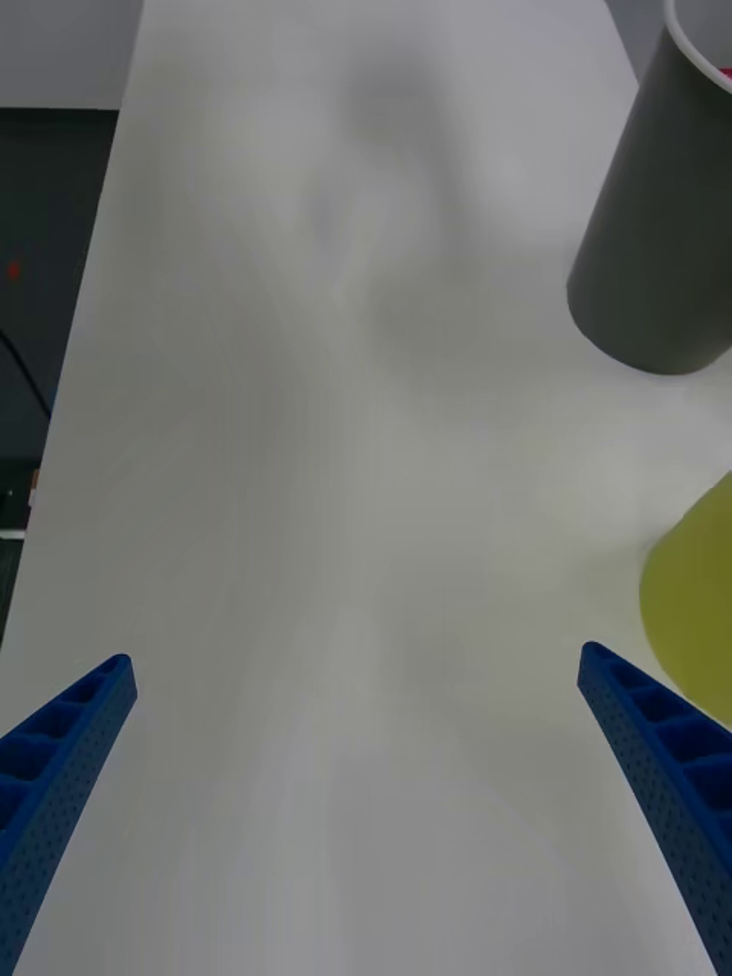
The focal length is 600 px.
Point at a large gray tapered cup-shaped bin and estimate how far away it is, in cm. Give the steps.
Location: (654, 269)
Edges: (649, 66), (649, 371)
Size in pixels = 371 − 66 = 305 px
Real size ≈ 22.7 cm
Depth = focal length × real size ÷ size in pixels = 600 × 22.7 ÷ 305 = 44.7 cm
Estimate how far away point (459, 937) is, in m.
0.336
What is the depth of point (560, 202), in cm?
62.0
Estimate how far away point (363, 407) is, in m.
0.490
